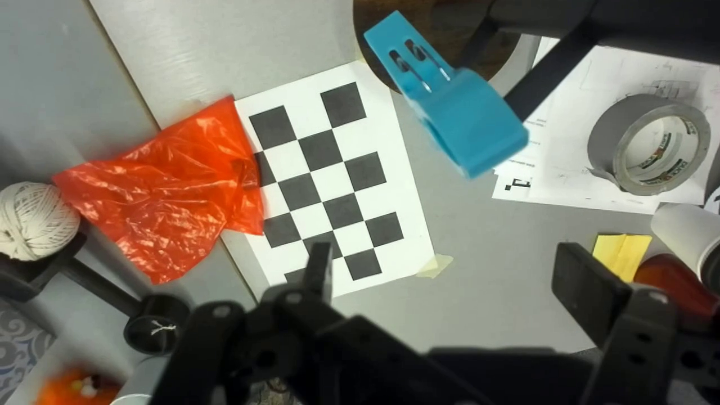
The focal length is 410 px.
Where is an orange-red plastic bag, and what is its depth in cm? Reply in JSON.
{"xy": [161, 196], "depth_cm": 44.6}
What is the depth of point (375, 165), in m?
0.471
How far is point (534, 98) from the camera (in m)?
0.147
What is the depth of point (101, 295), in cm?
46.9
